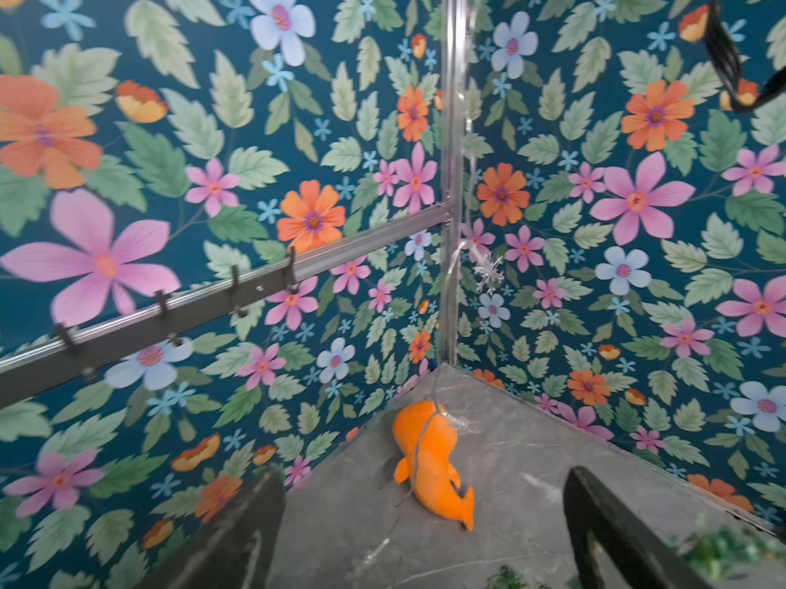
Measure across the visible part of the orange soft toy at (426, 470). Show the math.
Actual size: about 10.4 cm
Endpoints: (395, 479), (451, 464)
Size in pixels = sqrt((451 - 395)^2 + (479 - 464)^2) = 58 px
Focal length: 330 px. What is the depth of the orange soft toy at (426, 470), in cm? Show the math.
Distance = focal length * actual size / size in pixels = 330 * 10.4 / 58 = 59.2 cm
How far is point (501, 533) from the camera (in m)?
0.55
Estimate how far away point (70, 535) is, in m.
0.39
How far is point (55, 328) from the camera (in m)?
0.33
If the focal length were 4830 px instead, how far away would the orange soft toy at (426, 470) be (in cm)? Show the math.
Distance = focal length * actual size / size in pixels = 4830 * 10.4 / 58 = 866.1 cm
